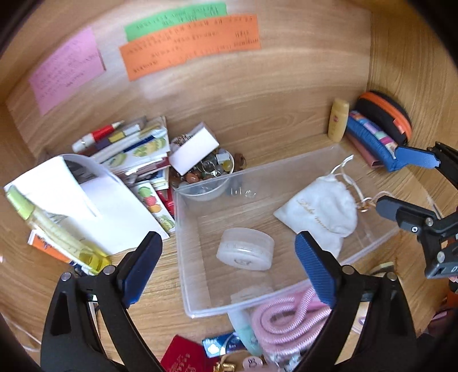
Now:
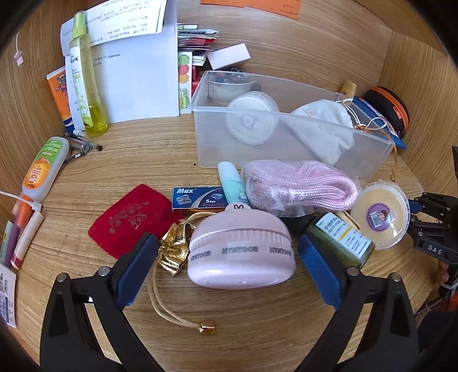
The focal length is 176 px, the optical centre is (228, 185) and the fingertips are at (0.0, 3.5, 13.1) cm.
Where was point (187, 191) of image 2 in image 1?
[213, 341]
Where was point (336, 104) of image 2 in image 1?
[334, 187]
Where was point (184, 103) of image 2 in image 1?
[169, 225]
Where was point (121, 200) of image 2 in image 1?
[168, 351]
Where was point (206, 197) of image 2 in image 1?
[228, 343]
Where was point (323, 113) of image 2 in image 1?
[322, 204]
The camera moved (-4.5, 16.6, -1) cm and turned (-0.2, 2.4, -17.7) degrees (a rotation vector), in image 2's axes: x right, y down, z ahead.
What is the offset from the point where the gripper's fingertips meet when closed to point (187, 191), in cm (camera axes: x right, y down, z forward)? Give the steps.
Same point in image 1: (213, 341)
Lens distortion: too large to triangulate
Depth by eye ≈ 15.5 cm
Right of the camera = (x - centre x) * depth / focal length = (187 - 228) * 15.5 / 176 = -3.6 cm
Down from the camera = (y - centre y) * depth / focal length = (191 - 185) * 15.5 / 176 = 0.5 cm
From the fingertips = (right, down, depth) - fingertips = (-3.6, 0.5, 15.5) - (0.0, 3.5, 13.1) = (-3.6, -3.0, 2.4) cm
Between the fingers? no
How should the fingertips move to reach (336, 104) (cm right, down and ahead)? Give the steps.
Same point in image 1: (334, 187)
Lens distortion: too large to triangulate
Depth by eye ≈ 21.3 cm
Right of the camera ≈ 16.6 cm
Down from the camera ≈ -12.4 cm
From the fingertips = (right, down, depth) - fingertips = (16.6, -12.4, 21.3) - (0.0, 3.5, 13.1) = (16.6, -15.9, 8.2) cm
Between the fingers? no
